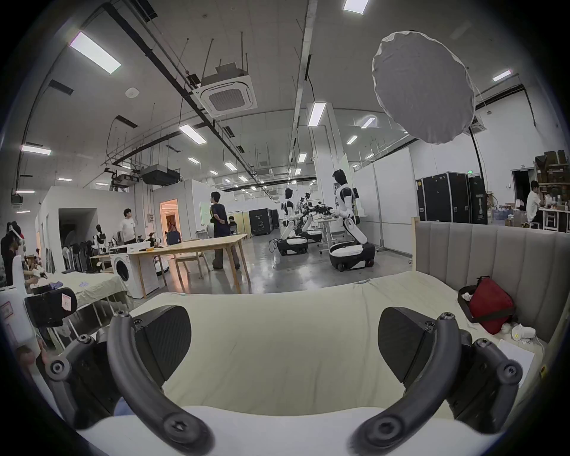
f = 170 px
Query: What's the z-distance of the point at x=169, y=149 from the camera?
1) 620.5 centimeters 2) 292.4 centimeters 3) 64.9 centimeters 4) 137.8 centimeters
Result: 1) 620.5 centimeters
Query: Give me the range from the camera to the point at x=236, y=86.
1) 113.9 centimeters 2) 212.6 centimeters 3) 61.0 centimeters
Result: 2) 212.6 centimeters
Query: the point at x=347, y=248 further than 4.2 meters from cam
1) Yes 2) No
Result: 2) No
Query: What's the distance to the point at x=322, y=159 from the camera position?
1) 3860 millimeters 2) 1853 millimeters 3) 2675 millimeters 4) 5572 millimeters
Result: 4) 5572 millimeters
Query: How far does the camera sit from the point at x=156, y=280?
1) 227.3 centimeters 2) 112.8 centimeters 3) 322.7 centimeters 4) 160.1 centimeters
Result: 1) 227.3 centimeters
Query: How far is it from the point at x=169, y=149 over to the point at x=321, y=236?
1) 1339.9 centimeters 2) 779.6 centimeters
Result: 2) 779.6 centimeters
